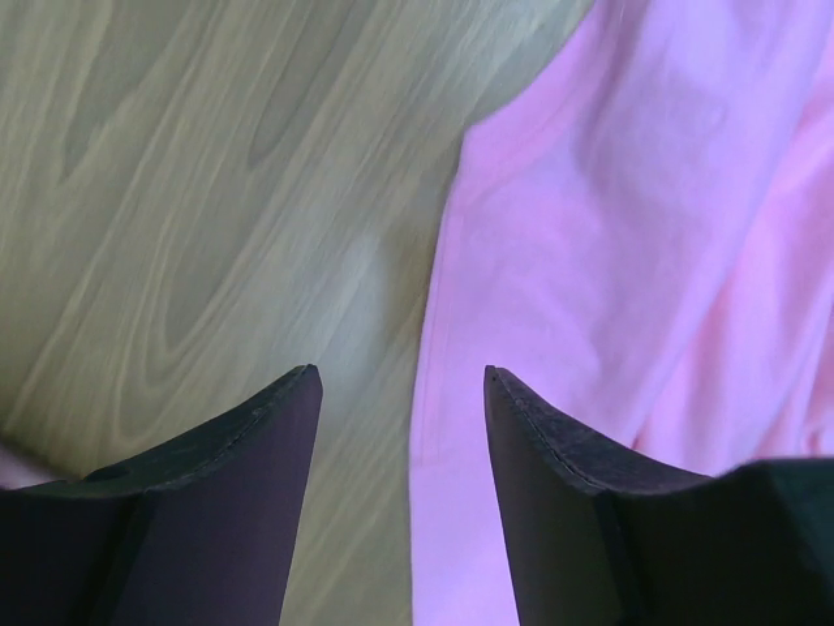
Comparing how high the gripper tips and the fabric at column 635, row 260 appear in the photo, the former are lower.
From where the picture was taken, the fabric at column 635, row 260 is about 8.6 inches away.
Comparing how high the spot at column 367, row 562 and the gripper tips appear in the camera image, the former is lower.
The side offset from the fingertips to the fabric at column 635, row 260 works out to 3.9 inches right.
